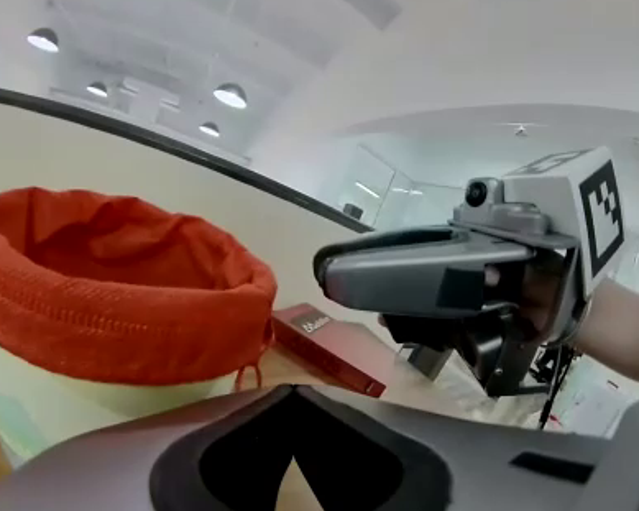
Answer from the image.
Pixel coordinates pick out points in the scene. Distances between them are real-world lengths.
distance from point 493,119 to point 449,405?
2.01 m.
What's the distance between point 414,217 and point 327,64?
2.85 m.
What's the depth of point 414,217 in this frame?
4.03 m.
quick check: point 414,143 or point 329,403 closer to cam?
Point 329,403.
Camera distance of point 327,64?
3.43 m.
What distance separates point 493,119 from the camera?
1.56 m.
